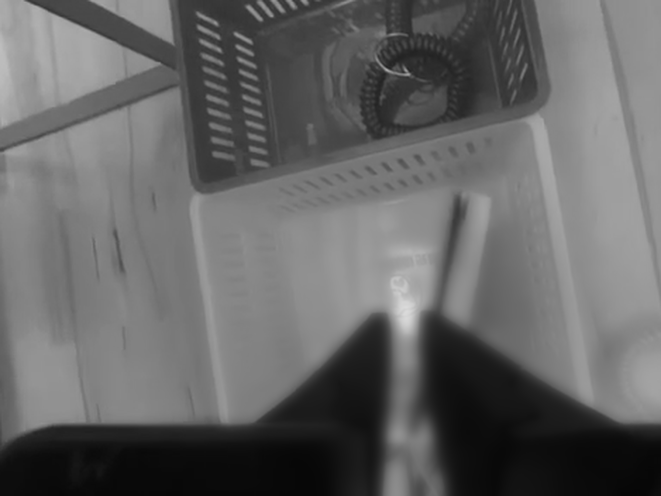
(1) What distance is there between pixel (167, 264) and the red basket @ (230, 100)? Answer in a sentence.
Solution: Taking depth into account, pixel (167, 264) and the red basket @ (230, 100) are 11.5 centimeters apart.
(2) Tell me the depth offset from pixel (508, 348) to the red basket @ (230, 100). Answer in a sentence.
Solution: The difference in camera distance, the red basket @ (230, 100) minus pixel (508, 348), is 3.2 centimeters.
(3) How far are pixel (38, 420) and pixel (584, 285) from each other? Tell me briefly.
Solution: Straight-line distance, pixel (38, 420) to pixel (584, 285): 37.3 centimeters.
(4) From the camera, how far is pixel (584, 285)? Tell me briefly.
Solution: Judging by eye, pixel (584, 285) is 19.7 centimeters from the camera.
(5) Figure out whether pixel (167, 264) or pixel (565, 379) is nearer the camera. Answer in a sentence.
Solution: Of pixel (565, 379) and pixel (167, 264), the camera is closer to pixel (565, 379).
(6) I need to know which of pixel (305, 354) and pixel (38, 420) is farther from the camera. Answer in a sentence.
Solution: Measured from the camera, the farther of pixel (305, 354) and pixel (38, 420) is pixel (38, 420).
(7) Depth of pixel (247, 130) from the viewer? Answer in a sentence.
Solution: Seen from the camera, pixel (247, 130) lies at a depth of 24.5 centimeters.
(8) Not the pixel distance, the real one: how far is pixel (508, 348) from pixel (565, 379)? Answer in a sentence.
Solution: The actual distance between pixel (508, 348) and pixel (565, 379) is close to 4.9 centimeters.
